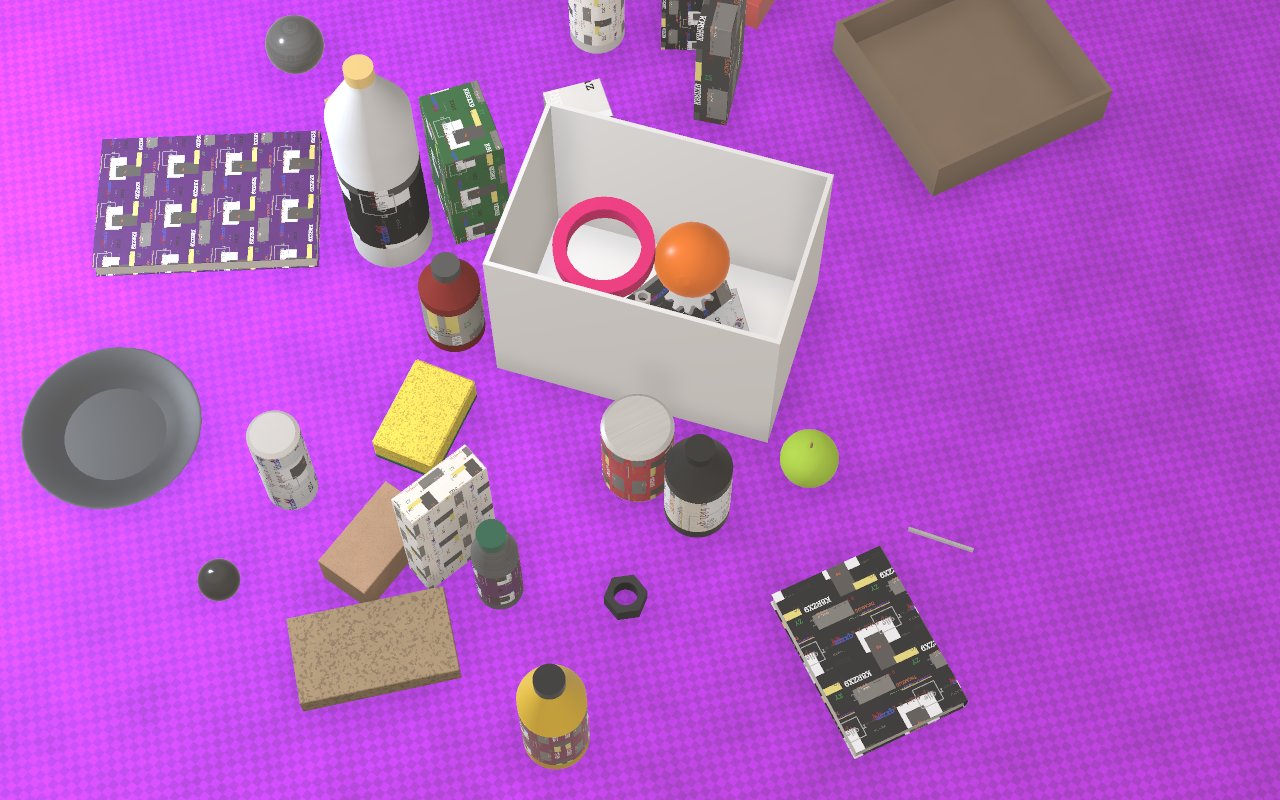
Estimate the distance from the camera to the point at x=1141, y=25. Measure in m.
Approximately 2.39m.
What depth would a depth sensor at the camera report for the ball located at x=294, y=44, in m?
I'd estimate 2.30m.
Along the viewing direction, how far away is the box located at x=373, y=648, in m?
Somewhere near 2.02m.
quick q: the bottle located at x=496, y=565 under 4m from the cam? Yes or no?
yes
